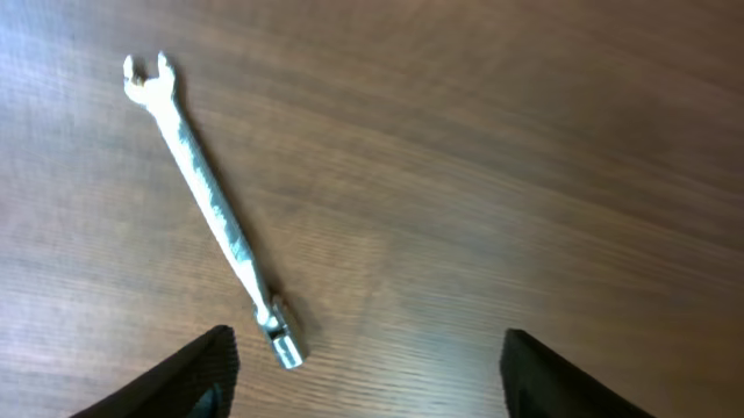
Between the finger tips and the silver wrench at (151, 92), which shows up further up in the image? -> the silver wrench at (151, 92)
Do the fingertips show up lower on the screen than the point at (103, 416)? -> no
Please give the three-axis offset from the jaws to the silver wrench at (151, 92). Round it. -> 0.09 metres to the left, 0.05 metres up, 0.09 metres forward
